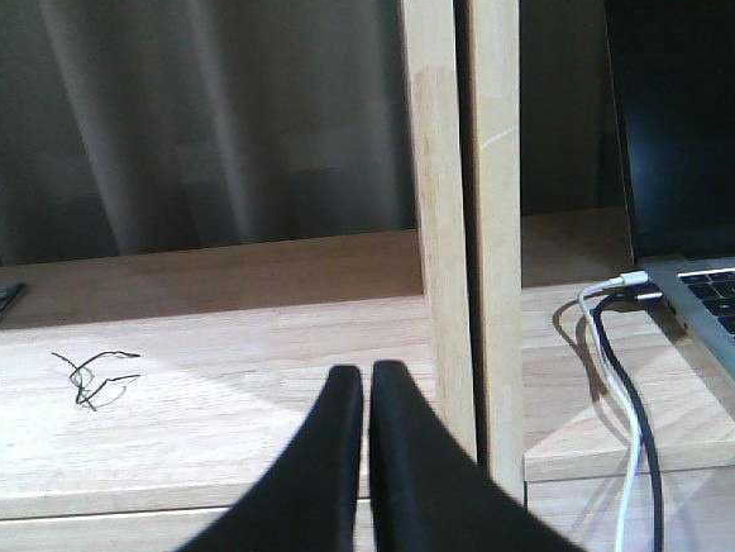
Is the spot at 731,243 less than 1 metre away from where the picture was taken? Yes
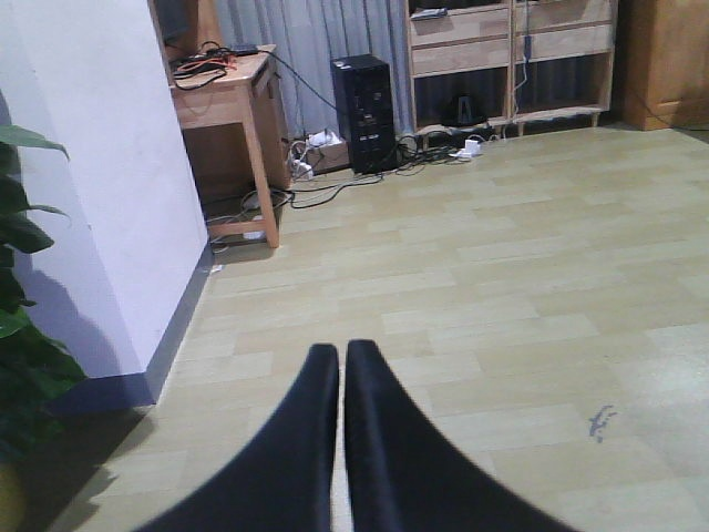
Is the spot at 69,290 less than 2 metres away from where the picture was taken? Yes
